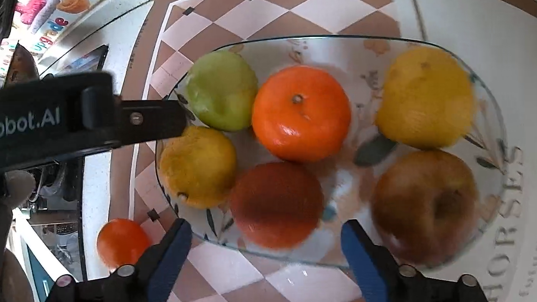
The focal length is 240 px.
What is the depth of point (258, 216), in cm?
12.6
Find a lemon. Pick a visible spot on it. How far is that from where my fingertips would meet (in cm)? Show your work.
Where the fingertips would meet: pixel (267, 225), depth ≈ 12.9 cm
Lemon: pixel (197, 168), depth ≈ 14.1 cm
Forward = object depth - fingertip depth = 14.1 - 12.9 = 1.2 cm
Right of the fingertips ≈ -4.2 cm
Down from the fingertips ≈ -3.2 cm
Straight-line distance = sqrt(forward^2 + right^2 + down^2) = sqrt(1.2^2 + (-4.2)^2 + (-3.2)^2) = 5.4 cm
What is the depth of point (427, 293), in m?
0.055
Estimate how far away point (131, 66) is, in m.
0.261
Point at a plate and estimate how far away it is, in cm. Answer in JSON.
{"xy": [357, 60], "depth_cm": 15.5}
